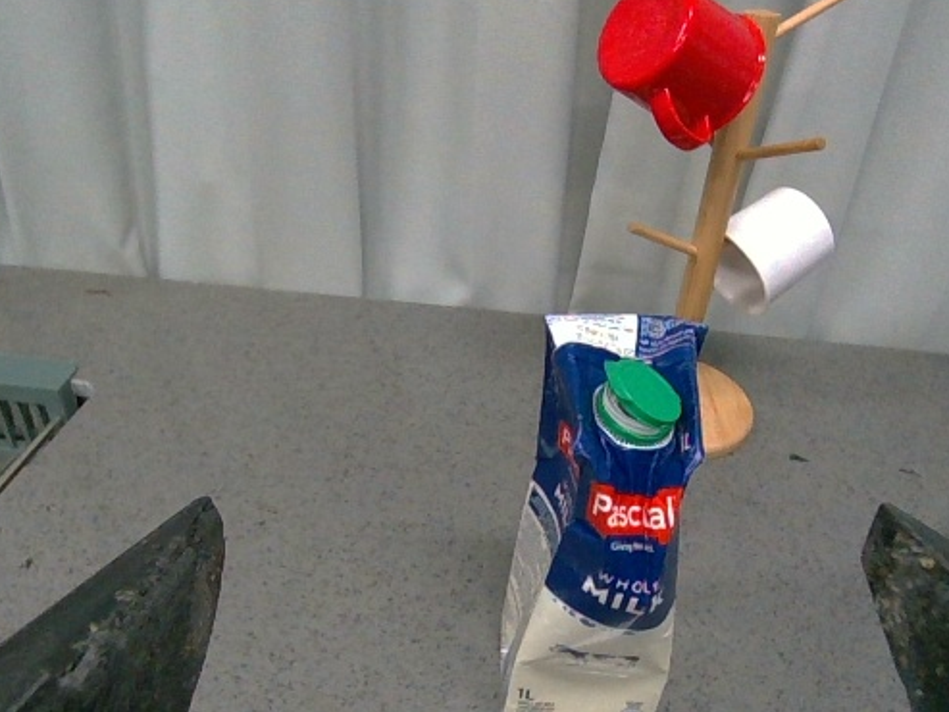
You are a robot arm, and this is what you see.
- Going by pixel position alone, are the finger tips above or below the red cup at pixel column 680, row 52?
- below
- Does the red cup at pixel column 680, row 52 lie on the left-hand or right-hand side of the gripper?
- right
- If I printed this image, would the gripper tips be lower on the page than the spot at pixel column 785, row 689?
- no
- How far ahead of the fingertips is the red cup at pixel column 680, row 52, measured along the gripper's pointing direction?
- about 36.0 cm
